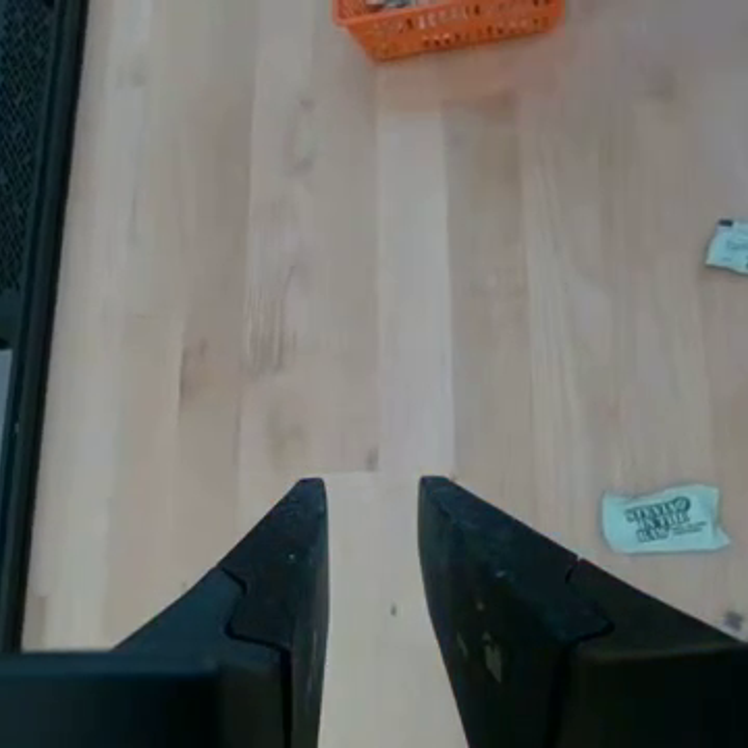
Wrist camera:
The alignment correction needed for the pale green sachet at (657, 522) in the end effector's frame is 181 mm right and 142 mm down.
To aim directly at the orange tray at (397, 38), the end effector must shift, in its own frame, up.
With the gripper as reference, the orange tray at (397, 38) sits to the right.
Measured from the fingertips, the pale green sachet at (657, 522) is 318 mm away.
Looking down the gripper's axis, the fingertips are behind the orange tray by 400 mm.
